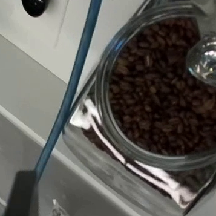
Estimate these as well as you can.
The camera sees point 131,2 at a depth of 514 mm.
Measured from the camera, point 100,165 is 392 mm away.
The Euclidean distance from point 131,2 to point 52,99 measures 218 mm.
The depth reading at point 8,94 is 656 mm.
